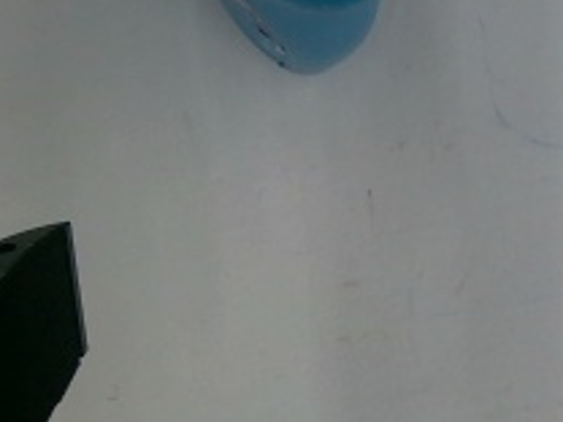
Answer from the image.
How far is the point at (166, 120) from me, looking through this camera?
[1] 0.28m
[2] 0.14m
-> [1]
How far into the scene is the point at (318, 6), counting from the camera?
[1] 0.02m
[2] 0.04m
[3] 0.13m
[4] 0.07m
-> [3]
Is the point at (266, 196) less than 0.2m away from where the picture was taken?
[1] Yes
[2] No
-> [2]
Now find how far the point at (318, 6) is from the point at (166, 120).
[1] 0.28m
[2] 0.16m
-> [2]
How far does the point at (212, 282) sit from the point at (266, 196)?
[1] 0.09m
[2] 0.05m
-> [2]
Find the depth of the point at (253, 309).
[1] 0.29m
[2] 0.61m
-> [1]
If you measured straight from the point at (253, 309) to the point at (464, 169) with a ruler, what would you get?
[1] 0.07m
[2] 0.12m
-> [2]
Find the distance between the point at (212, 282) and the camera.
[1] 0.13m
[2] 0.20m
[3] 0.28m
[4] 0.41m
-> [3]
